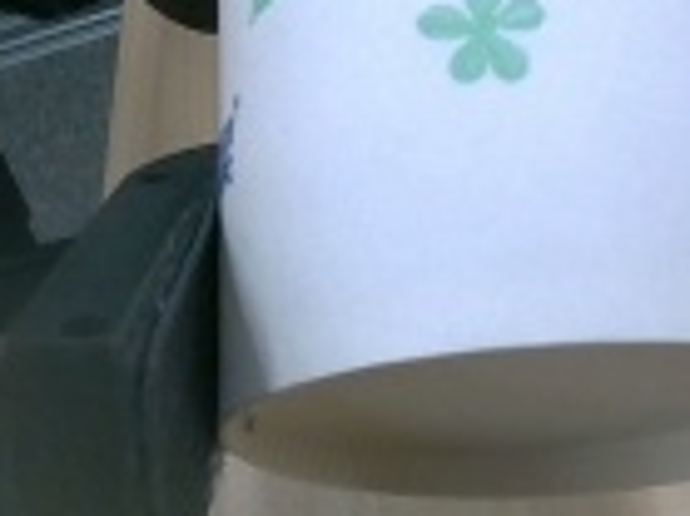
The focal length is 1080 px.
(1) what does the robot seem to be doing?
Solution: It seems to be grasping or handling a white paper cup with a flower print.
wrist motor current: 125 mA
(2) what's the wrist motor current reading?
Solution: 125 mA
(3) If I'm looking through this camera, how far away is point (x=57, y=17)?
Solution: 1385 millimeters
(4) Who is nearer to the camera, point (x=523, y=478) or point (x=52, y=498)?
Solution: point (x=52, y=498)
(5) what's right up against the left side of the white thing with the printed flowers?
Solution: a dark gripper finger
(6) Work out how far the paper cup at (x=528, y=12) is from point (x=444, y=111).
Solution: 9 millimeters
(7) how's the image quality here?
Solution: blurry and low-res
